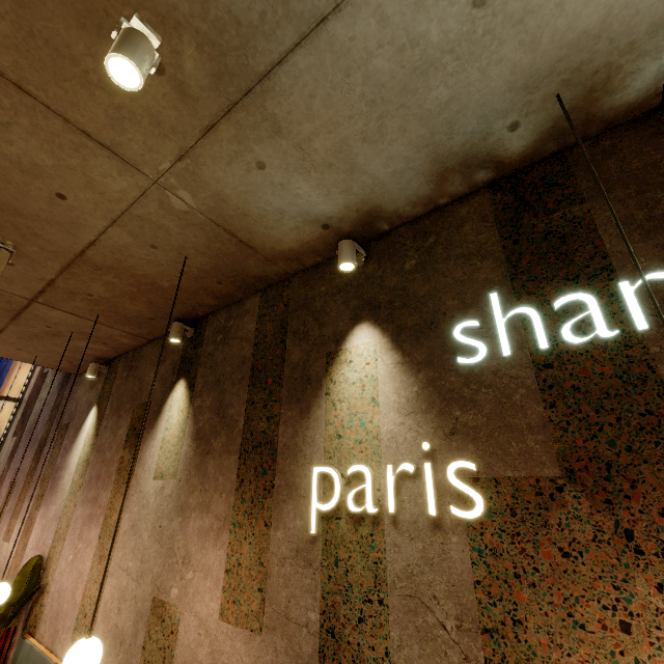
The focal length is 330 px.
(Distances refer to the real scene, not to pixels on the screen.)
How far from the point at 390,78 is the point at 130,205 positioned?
2202 mm

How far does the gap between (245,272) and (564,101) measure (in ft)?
9.44

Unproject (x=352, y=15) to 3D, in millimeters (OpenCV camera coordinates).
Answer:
(98, -1541, 1614)

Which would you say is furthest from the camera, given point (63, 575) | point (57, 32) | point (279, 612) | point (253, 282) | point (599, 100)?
point (63, 575)

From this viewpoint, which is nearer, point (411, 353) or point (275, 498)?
point (411, 353)

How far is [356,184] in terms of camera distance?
2.50m

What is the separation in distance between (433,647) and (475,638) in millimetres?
238

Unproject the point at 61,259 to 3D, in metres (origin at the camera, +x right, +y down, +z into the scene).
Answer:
(-2.76, -0.74, 3.39)

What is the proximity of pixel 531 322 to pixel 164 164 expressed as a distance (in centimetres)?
267

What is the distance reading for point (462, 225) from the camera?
8.27 ft

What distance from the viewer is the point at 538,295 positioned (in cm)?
201

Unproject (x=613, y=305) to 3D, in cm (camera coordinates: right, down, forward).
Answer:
(150, -14, 177)

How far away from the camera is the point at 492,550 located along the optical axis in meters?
1.71

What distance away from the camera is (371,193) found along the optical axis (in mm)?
2576

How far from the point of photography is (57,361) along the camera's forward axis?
6.15m

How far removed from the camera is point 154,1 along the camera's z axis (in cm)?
158

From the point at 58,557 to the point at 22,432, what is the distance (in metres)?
5.04

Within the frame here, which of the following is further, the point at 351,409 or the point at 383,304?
the point at 383,304

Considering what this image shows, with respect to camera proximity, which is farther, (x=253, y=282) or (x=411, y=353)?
(x=253, y=282)

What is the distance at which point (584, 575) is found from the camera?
1.48m

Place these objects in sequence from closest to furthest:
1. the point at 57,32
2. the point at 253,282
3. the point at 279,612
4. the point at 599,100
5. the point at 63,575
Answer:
the point at 57,32 → the point at 599,100 → the point at 279,612 → the point at 253,282 → the point at 63,575

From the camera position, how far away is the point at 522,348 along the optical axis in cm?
196

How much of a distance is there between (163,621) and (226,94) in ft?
13.6
